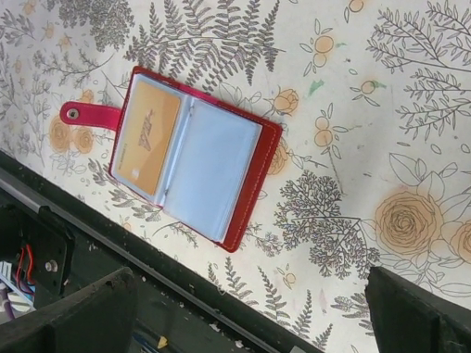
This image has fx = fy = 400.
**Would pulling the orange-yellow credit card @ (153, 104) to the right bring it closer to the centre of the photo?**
yes

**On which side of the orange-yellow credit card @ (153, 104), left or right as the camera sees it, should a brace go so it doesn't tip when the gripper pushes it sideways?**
left

